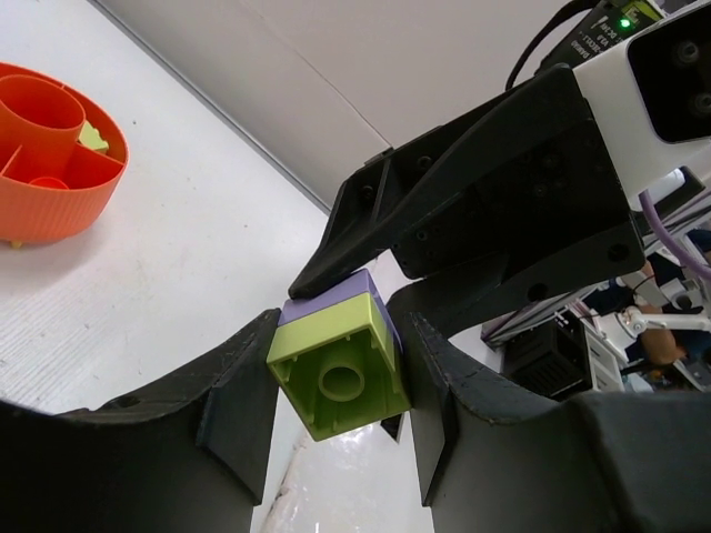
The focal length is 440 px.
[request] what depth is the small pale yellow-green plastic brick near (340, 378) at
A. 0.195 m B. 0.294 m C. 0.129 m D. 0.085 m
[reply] C. 0.129 m
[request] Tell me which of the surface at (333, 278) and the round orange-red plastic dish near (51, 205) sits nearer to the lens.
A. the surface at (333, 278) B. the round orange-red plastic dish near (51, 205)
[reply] A. the surface at (333, 278)
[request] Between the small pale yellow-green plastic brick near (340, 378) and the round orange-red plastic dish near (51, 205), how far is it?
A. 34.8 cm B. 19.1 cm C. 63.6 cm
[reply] A. 34.8 cm
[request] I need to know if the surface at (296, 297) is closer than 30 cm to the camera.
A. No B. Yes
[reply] B. Yes
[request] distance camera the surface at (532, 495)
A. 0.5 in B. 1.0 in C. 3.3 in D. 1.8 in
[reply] D. 1.8 in
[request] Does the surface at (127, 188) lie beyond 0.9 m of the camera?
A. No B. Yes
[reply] A. No
